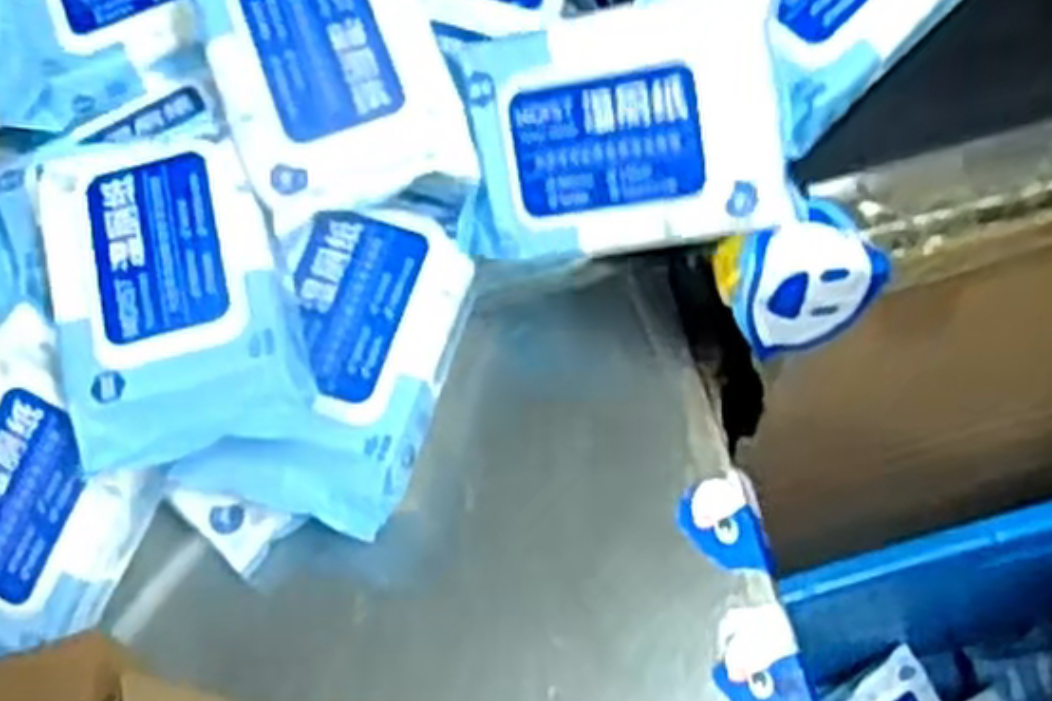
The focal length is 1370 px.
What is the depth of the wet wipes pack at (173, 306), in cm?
63.8
